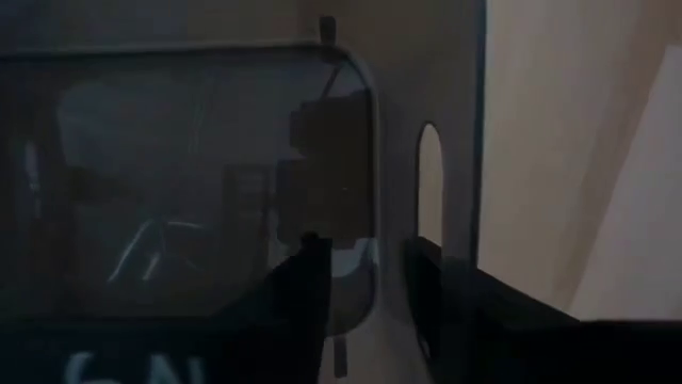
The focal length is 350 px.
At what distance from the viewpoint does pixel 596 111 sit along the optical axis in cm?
13.2

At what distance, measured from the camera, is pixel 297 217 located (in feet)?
0.453

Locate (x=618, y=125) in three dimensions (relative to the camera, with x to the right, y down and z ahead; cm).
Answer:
(10.7, -2.7, 13.3)

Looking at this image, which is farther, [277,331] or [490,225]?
[490,225]

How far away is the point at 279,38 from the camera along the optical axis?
12.4 cm

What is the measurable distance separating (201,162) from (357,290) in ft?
0.264

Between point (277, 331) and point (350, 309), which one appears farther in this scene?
point (350, 309)

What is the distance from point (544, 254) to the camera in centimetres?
14.4

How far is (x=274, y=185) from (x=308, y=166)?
0.015m

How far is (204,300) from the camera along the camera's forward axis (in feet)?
0.466

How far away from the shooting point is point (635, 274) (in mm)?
147

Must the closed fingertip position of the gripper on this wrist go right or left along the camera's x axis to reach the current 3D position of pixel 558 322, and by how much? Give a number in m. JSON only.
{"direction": "right", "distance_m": 0.027}

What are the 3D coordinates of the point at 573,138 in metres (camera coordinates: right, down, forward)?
(0.090, -0.022, 0.133)

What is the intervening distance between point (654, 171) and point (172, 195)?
192 mm

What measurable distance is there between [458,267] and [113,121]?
0.131m

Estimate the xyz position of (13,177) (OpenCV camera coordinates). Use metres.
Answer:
(-0.127, -0.007, 0.131)

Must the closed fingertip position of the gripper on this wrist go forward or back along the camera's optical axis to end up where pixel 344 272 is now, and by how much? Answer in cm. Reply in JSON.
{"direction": "forward", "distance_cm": 3.2}

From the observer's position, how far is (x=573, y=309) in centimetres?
14.9

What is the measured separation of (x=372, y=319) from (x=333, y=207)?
0.051m

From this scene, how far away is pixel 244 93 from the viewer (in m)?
0.128

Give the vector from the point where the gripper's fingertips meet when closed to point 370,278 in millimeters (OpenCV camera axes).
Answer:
(1, 15, 32)

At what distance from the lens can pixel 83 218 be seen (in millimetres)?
133

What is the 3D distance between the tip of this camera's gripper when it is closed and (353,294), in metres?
0.041
